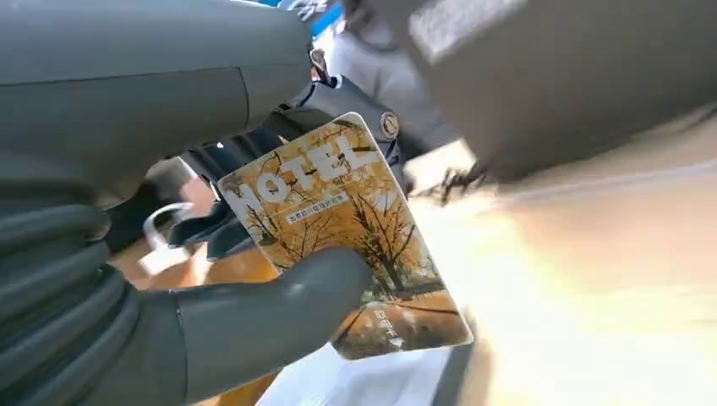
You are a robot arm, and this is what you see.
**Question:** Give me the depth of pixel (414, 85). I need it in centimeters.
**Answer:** about 70.9 cm

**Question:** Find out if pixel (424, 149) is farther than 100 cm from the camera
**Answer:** no

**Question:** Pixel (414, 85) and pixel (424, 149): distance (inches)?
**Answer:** about 5.1 in

